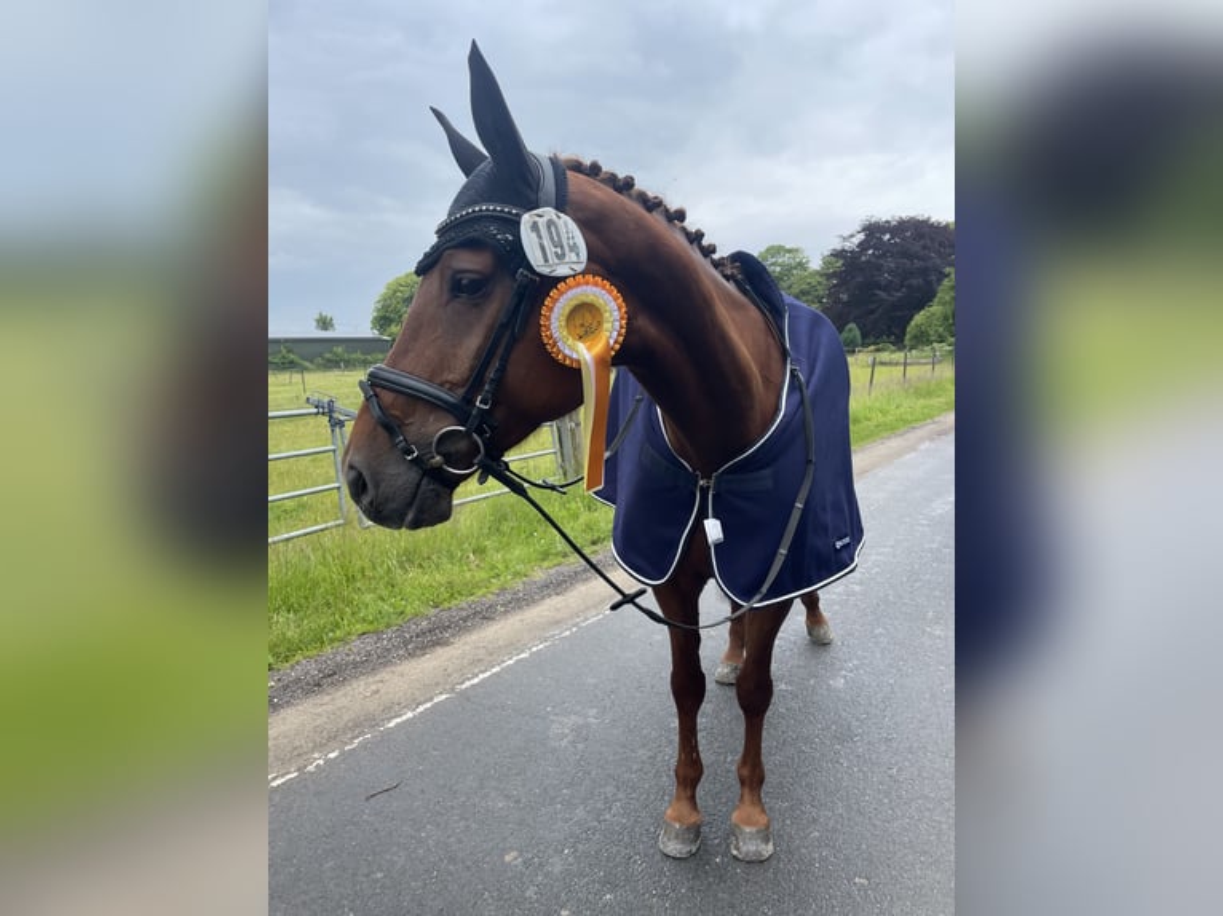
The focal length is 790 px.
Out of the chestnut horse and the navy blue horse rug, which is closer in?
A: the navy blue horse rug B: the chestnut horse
B
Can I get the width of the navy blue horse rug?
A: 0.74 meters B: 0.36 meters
A
